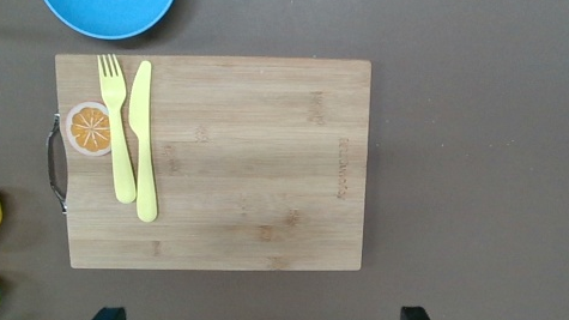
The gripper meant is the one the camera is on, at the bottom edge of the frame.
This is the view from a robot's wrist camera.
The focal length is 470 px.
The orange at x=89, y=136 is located 38.9 centimetres from the end effector's fingertips.
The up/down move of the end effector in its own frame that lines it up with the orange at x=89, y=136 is 4.0 centimetres up.
